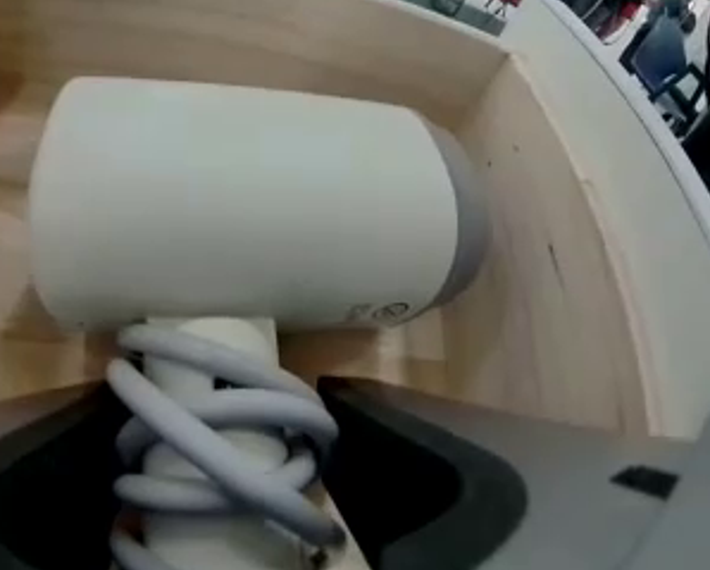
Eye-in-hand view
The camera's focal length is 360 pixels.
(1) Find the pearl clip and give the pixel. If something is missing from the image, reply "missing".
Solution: missing
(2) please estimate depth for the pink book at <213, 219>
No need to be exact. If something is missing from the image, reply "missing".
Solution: missing
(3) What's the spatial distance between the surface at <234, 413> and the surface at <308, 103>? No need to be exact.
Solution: approximately 7 cm
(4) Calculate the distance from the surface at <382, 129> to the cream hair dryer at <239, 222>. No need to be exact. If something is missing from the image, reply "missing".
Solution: approximately 4 cm
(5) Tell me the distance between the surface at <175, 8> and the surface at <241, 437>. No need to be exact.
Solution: approximately 15 cm
